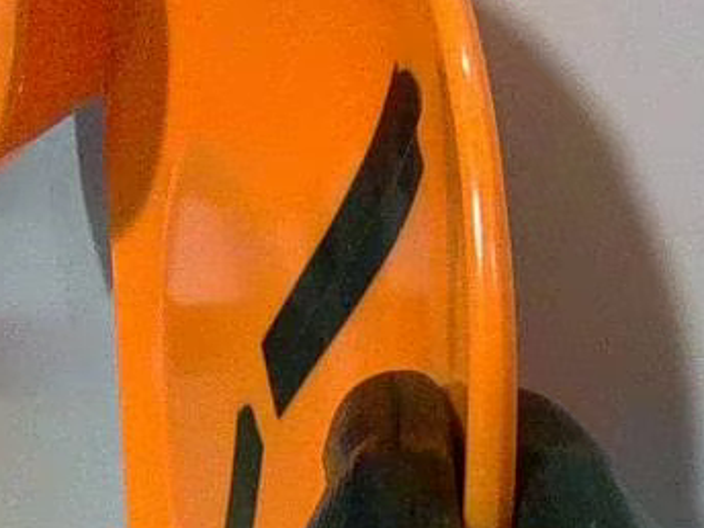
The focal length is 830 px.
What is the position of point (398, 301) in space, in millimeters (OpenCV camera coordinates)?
(7, 6, 120)

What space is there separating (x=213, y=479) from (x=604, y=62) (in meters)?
0.133

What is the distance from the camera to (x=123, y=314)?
0.818ft

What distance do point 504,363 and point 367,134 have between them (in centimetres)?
6.9

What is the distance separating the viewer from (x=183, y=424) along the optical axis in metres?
0.217

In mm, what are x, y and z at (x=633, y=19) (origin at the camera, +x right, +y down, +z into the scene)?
(39, -33, 116)

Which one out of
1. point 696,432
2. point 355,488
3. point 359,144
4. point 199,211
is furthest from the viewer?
point 199,211

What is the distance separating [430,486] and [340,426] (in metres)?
0.018

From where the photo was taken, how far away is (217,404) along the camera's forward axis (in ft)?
0.644

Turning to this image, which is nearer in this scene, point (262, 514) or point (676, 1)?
point (676, 1)

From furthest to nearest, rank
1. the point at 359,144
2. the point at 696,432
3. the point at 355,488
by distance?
1. the point at 359,144
2. the point at 696,432
3. the point at 355,488

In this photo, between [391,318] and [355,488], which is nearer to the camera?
[355,488]

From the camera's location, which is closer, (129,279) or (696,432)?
(696,432)

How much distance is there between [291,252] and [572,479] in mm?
99

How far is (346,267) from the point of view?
137 mm

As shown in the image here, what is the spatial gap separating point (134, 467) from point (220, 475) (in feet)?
0.166

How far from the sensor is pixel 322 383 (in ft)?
0.482

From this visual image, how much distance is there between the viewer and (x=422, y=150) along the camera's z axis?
11.1 centimetres

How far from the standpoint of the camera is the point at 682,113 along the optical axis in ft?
0.353

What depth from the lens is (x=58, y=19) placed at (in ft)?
0.728

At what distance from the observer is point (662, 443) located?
10.4 cm

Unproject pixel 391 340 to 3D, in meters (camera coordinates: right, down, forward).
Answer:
(0.006, 0.011, 0.122)
